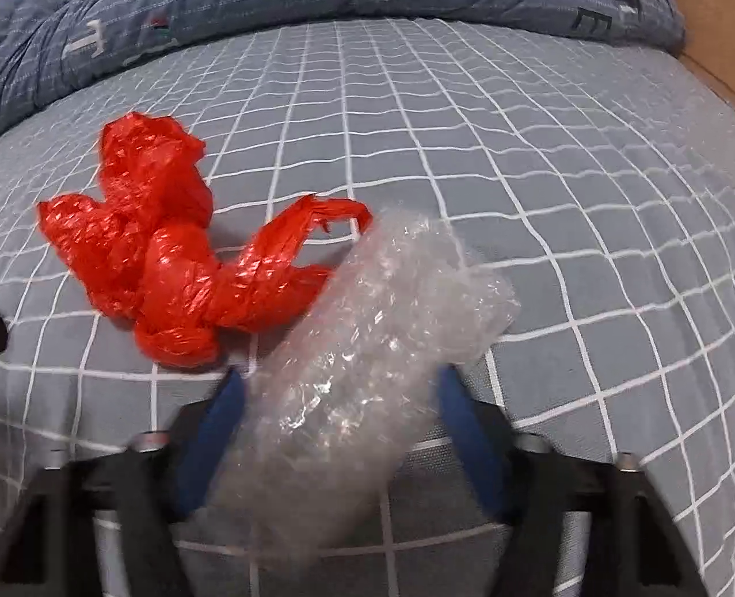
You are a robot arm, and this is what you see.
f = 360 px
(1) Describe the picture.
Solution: A gripper with blue pads reaches around clear bubble wrap beside a crumpled red plastic bag on a grey cloth with a white grid pattern.
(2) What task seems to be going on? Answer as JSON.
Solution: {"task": "grasping the clear bubble wrap with the gripper"}
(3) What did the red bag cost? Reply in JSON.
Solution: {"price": null, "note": "can't tell from the photo"}
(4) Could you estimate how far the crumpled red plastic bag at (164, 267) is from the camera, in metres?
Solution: 0.125
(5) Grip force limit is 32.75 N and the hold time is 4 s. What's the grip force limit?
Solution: The grip force limit is 32.75 N.
